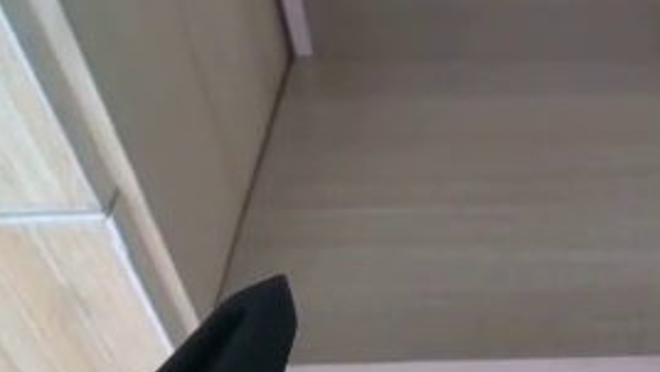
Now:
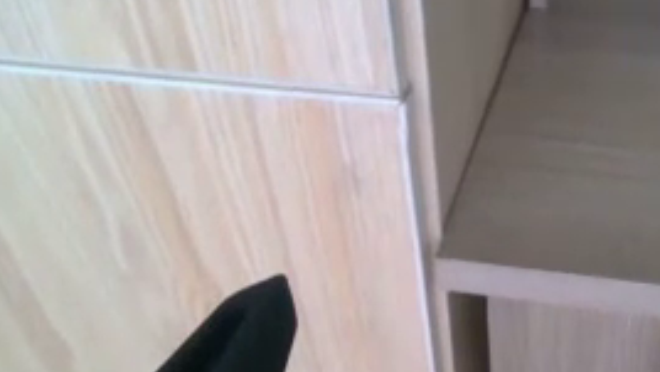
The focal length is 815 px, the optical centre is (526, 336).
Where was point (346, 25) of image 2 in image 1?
[10, 140]
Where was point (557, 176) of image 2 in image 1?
[334, 248]
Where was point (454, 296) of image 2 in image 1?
out of view
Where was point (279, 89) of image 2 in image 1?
out of view
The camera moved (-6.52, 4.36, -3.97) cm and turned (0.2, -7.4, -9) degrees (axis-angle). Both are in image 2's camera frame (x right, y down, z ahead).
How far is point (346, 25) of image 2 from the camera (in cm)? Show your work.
In image 1: (10, 140)
Lens distortion: small
Corrected for the turn = (10, 140) rotated by (-0.2, 7.4, 9) degrees = (180, 91)
Parallax in x = 180 − 346 = -166 px
Pixels from centre = 180 − 526 = -346 px
Depth = (focal length × move right − pixels from centre × move ahead) ÷ parallax = (815 × (-6.52) − (-346) × (-3.97)) ÷ (-166) = (-5313.8 − 1373.62) ÷ (-166) = -6687.42 ÷ (-166) = 40.3 cm
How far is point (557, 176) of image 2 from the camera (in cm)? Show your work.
In image 1: (334, 248)
Lens distortion: small
Corrected for the turn = (334, 248) rotated by (-0.2, 7.4, 9) degrees = (457, 232)
Parallax in x = 457 − 557 = -100 px
Pixels from centre = 457 − 526 = -69 px
Depth = (focal length × move right − pixels from centre × move ahead) ÷ parallax = (815 × (-6.52) − (-69) × (-3.97)) ÷ (-100) = (-5313.8 − 273.93) ÷ (-100) = -5587.73 ÷ (-100) = 55.9 cm
